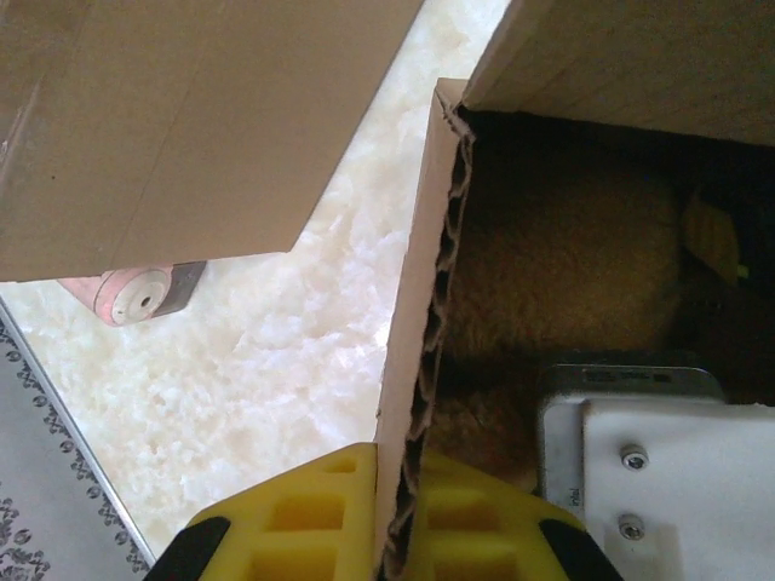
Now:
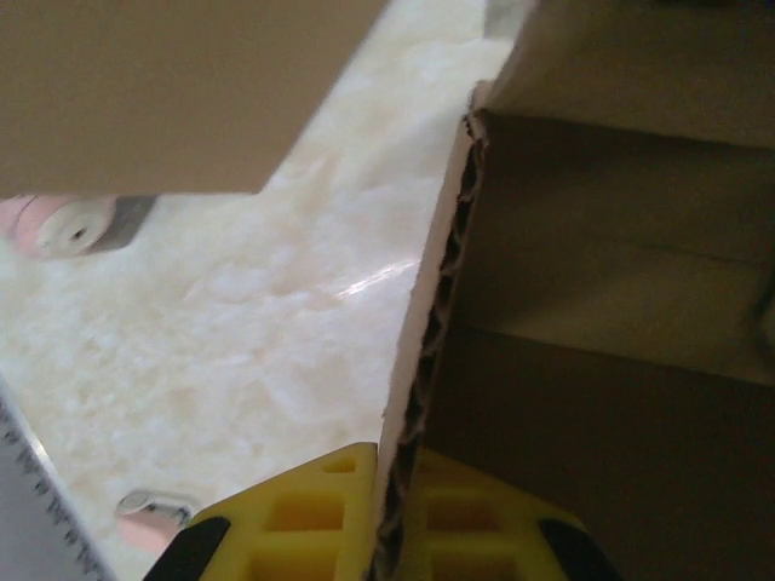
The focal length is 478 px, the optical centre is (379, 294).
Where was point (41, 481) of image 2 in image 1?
[120, 532]
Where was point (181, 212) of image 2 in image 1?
[226, 274]
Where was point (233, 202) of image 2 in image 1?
[269, 261]
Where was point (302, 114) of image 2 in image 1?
[320, 180]
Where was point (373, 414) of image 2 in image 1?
hidden
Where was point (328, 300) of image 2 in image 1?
[359, 337]
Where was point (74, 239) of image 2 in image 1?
[141, 306]
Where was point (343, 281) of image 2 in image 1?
[370, 318]
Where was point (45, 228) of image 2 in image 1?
[119, 298]
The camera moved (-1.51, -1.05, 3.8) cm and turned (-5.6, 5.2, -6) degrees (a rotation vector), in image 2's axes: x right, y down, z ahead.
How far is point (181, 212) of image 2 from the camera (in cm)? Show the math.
Match in image 1: (226, 274)
Lens distortion: small
Corrected for the turn = (226, 274) rotated by (5.6, -5.2, 6) degrees = (180, 206)
Disparity in y = 206 - 212 = -6 px, too small to triangulate
Depth ≈ 33.4 cm
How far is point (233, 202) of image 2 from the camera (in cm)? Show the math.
Match in image 1: (269, 261)
Lens distortion: small
Corrected for the turn = (269, 261) rotated by (5.6, -5.2, 6) degrees = (227, 198)
Disparity in x = 227 - 233 = -6 px, too small to triangulate
Depth ≈ 32.3 cm
